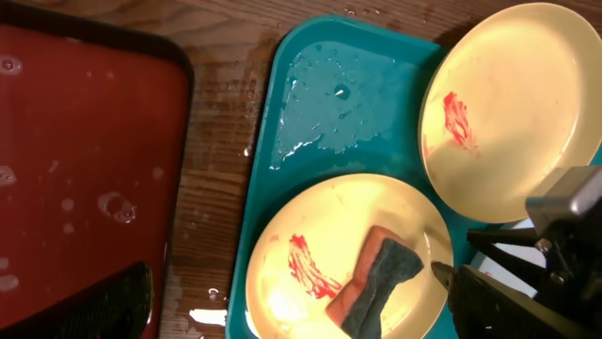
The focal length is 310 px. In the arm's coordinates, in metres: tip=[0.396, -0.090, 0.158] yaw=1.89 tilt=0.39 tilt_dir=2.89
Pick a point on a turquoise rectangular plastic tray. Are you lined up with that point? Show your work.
Turquoise rectangular plastic tray: at (354, 69)
Where the gripper would land: (258, 186)
Error right in the image ~ 0.078 m
Error up in the image ~ 0.096 m
Image right, in the arm's axes = (cos(yaw), sin(yaw)) = (cos(1.89), sin(1.89)) = (-0.314, 0.949)
Image up, in the arm's axes = (-sin(yaw), cos(yaw)) = (-0.949, -0.314)
Move = error right * image right + error up * image up = 0.078 * (-0.314, 0.949) + 0.096 * (-0.949, -0.314) = (-0.116, 0.044) m
Target = tip + move = (0.396, -0.090) + (-0.116, 0.044) = (0.280, -0.046) m
Distance to move = sqrt((-0.116)**2 + 0.044**2) = 0.124 m
Lined up (within 0.02 m)? 0.124 >= 0.02, so no
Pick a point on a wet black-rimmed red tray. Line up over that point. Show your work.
Wet black-rimmed red tray: at (97, 78)
Where the gripper would land: (258, 186)
Error right in the image ~ -0.114 m
Error up in the image ~ 0.081 m
Image right, in the arm's axes = (cos(yaw), sin(yaw)) = (cos(1.89), sin(1.89)) = (-0.314, 0.949)
Image up, in the arm's axes = (-sin(yaw), cos(yaw)) = (-0.949, -0.314)
Move = error right * image right + error up * image up = -0.114 * (-0.314, 0.949) + 0.081 * (-0.949, -0.314) = (-0.041, -0.134) m
Target = tip + move = (0.396, -0.090) + (-0.041, -0.134) = (0.355, -0.224) m
Distance to move = sqrt((-0.041)**2 + (-0.134)**2) = 0.140 m
Already lined up (within 0.02 m)? 0.140 >= 0.02, so no
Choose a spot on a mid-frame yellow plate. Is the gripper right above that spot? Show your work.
Mid-frame yellow plate: at (511, 121)
Where the gripper would land: (258, 186)
Error right in the image ~ 0.232 m
Error up in the image ~ 0.058 m
Image right, in the arm's axes = (cos(yaw), sin(yaw)) = (cos(1.89), sin(1.89)) = (-0.314, 0.949)
Image up, in the arm's axes = (-sin(yaw), cos(yaw)) = (-0.949, -0.314)
Move = error right * image right + error up * image up = 0.232 * (-0.314, 0.949) + 0.058 * (-0.949, -0.314) = (-0.128, 0.202) m
Target = tip + move = (0.396, -0.090) + (-0.128, 0.202) = (0.268, 0.112) m
Distance to move = sqrt((-0.128)**2 + 0.202**2) = 0.239 m
Lined up (within 0.02 m)? 0.239 >= 0.02, so no
